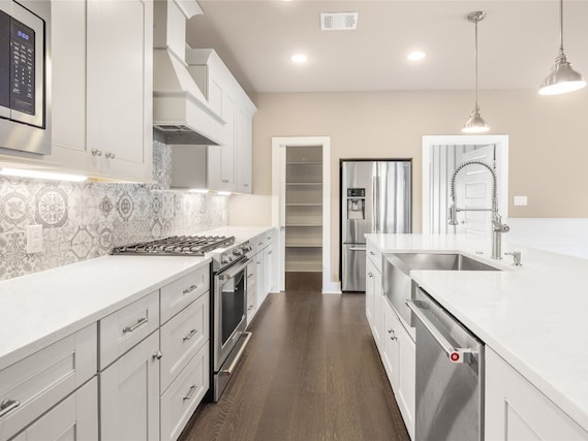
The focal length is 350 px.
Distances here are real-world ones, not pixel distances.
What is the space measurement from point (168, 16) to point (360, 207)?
299 cm

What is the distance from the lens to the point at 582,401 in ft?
1.74

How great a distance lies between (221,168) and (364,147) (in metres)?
2.06

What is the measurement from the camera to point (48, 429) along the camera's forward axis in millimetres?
884

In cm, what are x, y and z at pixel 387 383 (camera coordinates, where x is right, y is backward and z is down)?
(61, -226, 106)

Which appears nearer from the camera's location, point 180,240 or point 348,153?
point 180,240

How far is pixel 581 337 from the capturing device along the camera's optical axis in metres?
0.76

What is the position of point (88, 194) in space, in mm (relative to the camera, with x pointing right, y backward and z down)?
(-1107, -1934, -140)

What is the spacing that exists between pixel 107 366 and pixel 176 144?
1.96 meters

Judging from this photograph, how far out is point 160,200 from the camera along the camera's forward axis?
2.81 m

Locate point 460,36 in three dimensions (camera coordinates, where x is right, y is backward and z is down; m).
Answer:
(1.46, -3.04, -1.62)

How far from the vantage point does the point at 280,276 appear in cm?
471

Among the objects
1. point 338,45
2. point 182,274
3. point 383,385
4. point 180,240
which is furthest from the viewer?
point 338,45

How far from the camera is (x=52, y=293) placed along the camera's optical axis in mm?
1239

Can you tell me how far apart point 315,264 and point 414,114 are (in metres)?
3.12

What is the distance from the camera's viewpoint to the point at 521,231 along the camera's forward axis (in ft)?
14.4

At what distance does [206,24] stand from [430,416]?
308cm

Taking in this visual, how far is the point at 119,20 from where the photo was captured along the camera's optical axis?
5.35 feet

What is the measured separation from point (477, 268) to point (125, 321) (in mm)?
1892

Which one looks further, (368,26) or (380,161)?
(380,161)

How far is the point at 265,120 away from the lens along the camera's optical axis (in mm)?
4625

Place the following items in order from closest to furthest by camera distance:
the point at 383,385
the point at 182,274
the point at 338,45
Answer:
1. the point at 182,274
2. the point at 383,385
3. the point at 338,45

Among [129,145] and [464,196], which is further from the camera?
[464,196]
